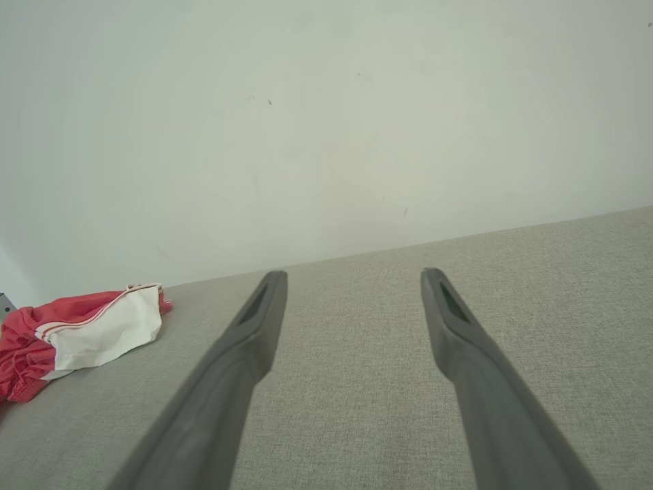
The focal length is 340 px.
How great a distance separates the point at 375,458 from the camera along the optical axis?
7.69 inches

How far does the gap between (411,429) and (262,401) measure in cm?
12.8

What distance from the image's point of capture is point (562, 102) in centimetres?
47.0

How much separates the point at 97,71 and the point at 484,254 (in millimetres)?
784

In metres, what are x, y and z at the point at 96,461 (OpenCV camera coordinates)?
(-0.194, 0.182, 0.281)

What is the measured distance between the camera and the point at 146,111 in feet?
2.31

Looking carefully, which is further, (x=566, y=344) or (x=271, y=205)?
(x=271, y=205)

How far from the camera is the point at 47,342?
41.2 cm

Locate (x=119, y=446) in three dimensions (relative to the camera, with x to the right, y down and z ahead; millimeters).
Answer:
(-177, 172, 286)

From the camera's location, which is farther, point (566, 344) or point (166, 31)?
point (166, 31)

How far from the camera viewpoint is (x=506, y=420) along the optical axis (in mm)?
58

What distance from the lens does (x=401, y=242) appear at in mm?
640

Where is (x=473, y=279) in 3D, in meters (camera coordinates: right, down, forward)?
(0.151, 0.035, 0.324)

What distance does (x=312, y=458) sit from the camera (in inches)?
8.31

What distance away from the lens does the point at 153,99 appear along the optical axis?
68.7 cm

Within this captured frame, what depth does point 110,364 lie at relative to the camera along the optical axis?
16.46 inches

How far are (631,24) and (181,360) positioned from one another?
0.71 metres

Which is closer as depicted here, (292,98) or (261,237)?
(292,98)

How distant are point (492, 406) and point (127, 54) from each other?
819 millimetres

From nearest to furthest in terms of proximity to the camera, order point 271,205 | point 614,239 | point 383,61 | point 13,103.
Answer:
point 614,239
point 383,61
point 271,205
point 13,103

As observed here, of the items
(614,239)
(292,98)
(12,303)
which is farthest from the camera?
(12,303)

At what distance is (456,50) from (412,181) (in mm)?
205

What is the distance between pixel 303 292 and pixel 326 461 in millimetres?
229
